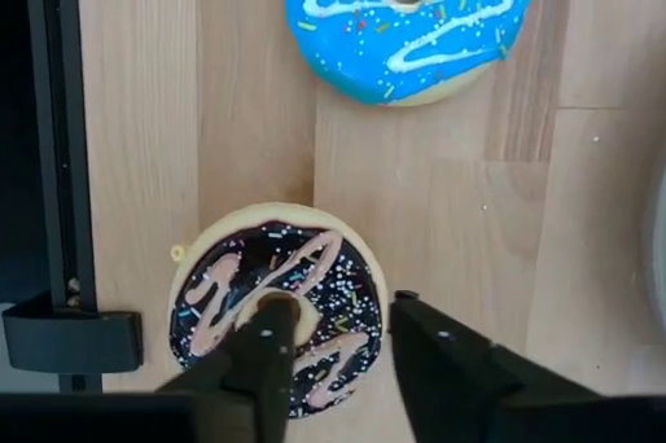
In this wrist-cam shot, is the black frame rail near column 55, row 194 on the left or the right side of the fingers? Left
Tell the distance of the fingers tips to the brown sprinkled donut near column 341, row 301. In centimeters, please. Around 3.9 cm
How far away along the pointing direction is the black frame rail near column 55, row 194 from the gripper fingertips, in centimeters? Around 6.9 cm
